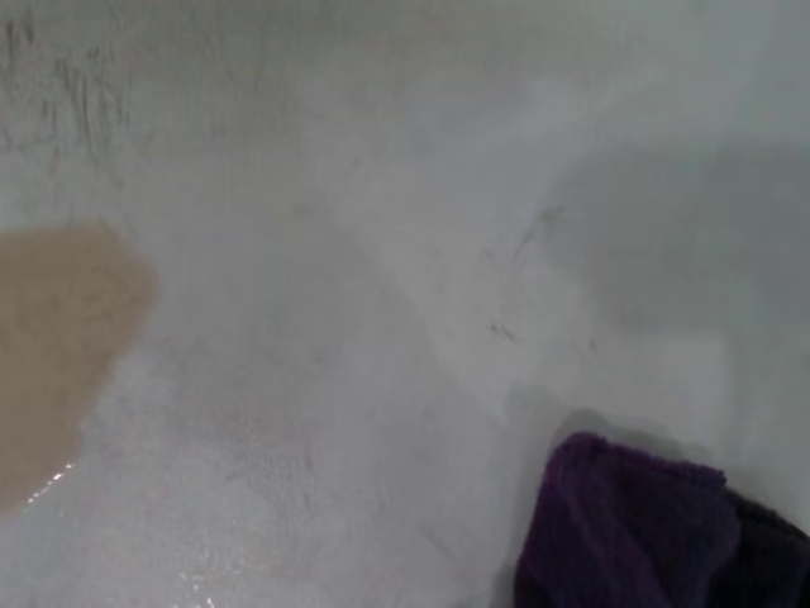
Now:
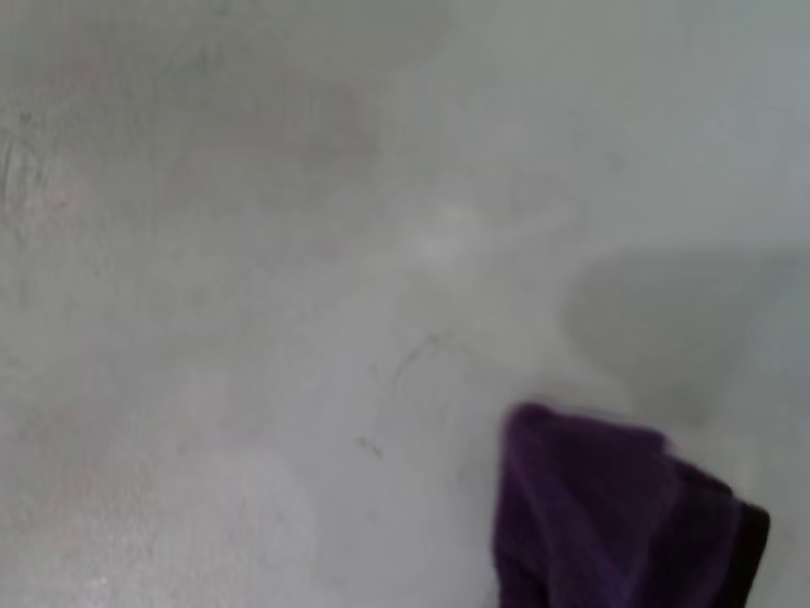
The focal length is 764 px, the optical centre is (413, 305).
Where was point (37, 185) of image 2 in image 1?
[119, 124]
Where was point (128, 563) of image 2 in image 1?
[290, 475]
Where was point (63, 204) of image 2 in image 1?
[150, 139]
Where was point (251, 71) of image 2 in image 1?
out of view
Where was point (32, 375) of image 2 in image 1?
[157, 312]
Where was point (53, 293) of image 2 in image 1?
[160, 229]
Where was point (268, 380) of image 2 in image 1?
[387, 283]
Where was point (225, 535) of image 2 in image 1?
[377, 435]
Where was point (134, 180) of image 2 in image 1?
[215, 104]
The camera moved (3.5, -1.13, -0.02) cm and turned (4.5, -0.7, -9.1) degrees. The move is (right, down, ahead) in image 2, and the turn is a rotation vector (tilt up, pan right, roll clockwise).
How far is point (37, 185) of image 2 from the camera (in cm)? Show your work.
Same point in image 1: (119, 124)
Lens distortion: small
With the camera's turn undone = (119, 124) rotated by (-4.5, 0.7, 9.1) degrees = (162, 145)
Disparity in x = 162 - 37 = 125 px
Pixels from centre = 162 - 413 = -251 px
Depth = (focal length * move right - pixels from centre * move ahead) / disparity = (764 * 3.5 - (-251) * (-0.02)) / 125 = (2674 - 5.02) / 125 = 2668.98 / 125 = 21.4 cm
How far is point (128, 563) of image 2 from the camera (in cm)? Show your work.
Same point in image 1: (290, 475)
Lens distortion: small
With the camera's turn undone = (290, 475) rotated by (-4.5, 0.7, 9.1) degrees = (267, 517)
Disparity in x = 267 - 128 = 139 px
Pixels from centre = 267 - 413 = -146 px
Depth = (focal length * move right - pixels from centre * move ahead) / disparity = (764 * 3.5 - (-146) * (-0.02)) / 139 = (2674 - 2.92) / 139 = 2671.08 / 139 = 19.2 cm
